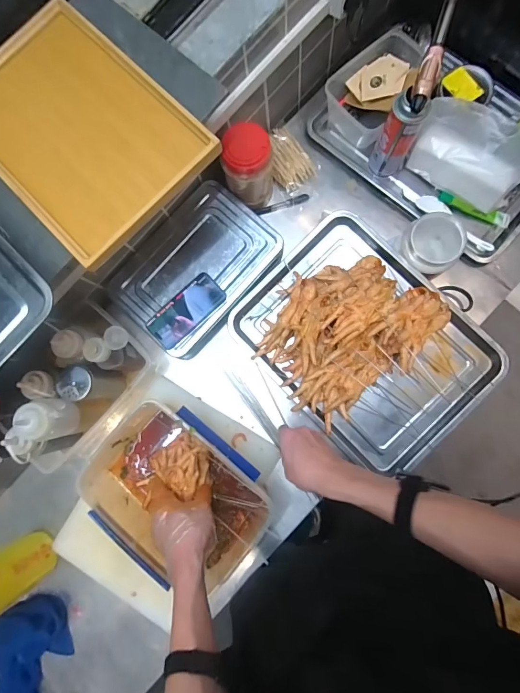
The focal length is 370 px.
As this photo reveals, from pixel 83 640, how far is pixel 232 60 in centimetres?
107.0

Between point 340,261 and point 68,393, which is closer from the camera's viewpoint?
point 68,393

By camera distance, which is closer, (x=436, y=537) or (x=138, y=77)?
(x=436, y=537)

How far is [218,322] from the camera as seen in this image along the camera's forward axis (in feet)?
2.368

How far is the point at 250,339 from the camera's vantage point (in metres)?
0.719

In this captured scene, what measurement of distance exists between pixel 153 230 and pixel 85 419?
39.9 cm

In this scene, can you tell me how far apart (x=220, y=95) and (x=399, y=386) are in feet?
1.836

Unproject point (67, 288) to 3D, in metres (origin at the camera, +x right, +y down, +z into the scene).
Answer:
(-0.331, -0.100, 0.631)

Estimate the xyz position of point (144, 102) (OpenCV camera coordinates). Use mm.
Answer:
(-169, -357, 538)

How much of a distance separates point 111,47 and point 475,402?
81.7cm

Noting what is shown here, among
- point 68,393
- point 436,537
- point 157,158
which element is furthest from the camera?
point 68,393

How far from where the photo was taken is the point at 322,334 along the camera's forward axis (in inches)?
26.81

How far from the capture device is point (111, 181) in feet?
1.732

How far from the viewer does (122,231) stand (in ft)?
1.704

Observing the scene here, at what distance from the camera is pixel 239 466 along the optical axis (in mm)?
654

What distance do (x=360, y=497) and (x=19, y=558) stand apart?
59.9 centimetres

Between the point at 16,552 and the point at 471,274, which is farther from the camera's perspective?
the point at 471,274

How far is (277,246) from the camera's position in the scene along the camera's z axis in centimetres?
72.5

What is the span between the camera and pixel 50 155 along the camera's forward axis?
0.534 meters

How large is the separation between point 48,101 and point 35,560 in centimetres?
77.1

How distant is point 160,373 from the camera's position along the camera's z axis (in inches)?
30.88

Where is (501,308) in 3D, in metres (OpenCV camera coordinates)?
(0.999, -0.157, 1.572)

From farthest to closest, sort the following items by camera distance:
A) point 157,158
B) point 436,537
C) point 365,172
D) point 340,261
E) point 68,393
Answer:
point 365,172 → point 340,261 → point 68,393 → point 157,158 → point 436,537
